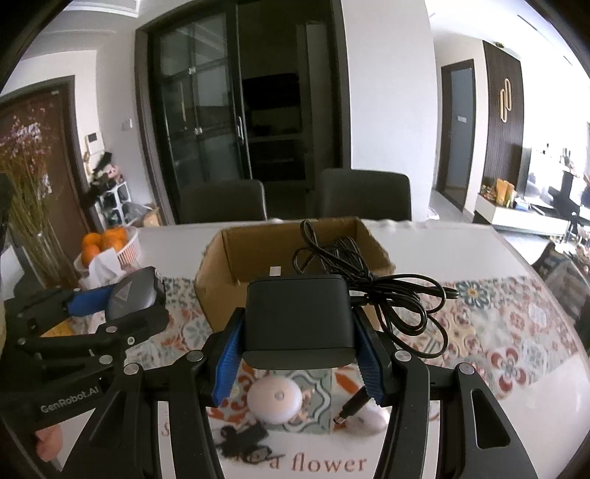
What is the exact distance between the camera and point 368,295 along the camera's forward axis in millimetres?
120

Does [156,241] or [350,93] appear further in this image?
[350,93]

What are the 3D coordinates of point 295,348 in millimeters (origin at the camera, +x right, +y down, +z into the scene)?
(-1, 40, 91)

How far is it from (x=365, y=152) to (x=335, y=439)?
1.479 m

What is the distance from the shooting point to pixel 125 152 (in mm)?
1408

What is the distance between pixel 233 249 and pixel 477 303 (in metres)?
0.503

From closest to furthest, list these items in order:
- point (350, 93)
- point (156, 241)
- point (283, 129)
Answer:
1. point (156, 241)
2. point (350, 93)
3. point (283, 129)

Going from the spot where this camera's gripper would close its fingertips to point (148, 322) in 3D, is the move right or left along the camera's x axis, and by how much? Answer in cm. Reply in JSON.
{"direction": "left", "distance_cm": 9.3}

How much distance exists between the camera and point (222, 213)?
0.791 meters

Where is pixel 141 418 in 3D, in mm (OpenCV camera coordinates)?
(-50, 52, 45)

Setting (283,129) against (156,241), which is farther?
(283,129)

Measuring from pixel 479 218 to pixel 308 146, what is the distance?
2.183 metres

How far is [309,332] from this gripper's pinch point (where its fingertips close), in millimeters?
33

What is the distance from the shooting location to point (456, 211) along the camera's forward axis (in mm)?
2533

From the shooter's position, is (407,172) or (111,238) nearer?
(111,238)

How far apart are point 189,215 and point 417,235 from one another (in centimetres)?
81.5

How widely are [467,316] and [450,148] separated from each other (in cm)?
368.4

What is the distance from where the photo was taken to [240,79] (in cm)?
119.5

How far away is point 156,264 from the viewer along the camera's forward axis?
0.565 m

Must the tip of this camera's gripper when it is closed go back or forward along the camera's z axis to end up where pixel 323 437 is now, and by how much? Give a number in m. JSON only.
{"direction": "forward", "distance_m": 0.089}

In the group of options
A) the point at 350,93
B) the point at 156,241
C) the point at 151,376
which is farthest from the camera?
the point at 350,93

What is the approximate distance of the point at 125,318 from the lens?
9.9 centimetres

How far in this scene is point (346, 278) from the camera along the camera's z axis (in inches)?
5.25

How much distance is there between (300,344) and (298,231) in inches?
11.07

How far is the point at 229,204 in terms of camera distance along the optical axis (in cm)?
78.2

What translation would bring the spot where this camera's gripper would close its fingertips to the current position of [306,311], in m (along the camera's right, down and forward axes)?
(0.003, -0.009, -0.025)

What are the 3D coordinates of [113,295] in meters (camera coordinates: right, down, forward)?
(-0.137, 0.031, 0.125)
